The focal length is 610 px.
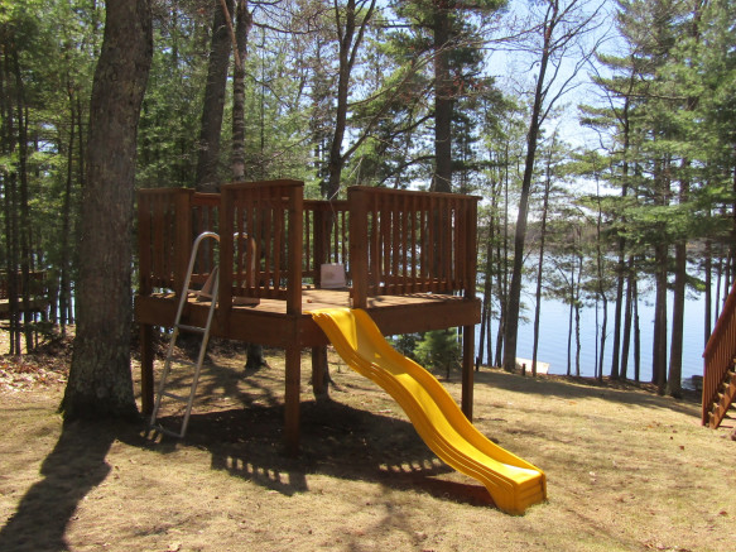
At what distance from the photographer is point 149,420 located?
5.92 m

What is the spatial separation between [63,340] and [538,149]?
864 inches

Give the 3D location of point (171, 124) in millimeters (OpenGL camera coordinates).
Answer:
(-4323, 3332, -13589)

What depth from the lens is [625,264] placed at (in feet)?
76.6

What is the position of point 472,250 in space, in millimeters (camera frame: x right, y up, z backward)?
(1118, 267, -6395)

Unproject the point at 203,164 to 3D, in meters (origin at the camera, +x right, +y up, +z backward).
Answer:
(-2.86, 1.94, -10.75)

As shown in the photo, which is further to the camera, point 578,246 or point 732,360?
point 578,246

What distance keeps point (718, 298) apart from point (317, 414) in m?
23.4

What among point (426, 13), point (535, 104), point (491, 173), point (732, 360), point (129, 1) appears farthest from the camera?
point (491, 173)

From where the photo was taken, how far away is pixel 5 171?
37.1ft

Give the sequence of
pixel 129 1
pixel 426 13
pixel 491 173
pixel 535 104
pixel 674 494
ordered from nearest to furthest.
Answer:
pixel 674 494, pixel 129 1, pixel 426 13, pixel 535 104, pixel 491 173

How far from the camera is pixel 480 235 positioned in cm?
2589

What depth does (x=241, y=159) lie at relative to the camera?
9126 mm

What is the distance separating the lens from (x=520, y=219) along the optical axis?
64.0ft

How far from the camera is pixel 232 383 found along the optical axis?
28.1 feet

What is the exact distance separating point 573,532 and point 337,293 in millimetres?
3946

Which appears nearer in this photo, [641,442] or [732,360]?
[641,442]

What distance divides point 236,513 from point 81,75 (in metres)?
10.8

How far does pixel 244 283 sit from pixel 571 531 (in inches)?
139

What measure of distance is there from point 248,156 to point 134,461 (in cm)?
741

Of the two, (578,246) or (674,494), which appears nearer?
(674,494)

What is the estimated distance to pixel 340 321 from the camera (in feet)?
17.0

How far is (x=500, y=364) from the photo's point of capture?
3104cm
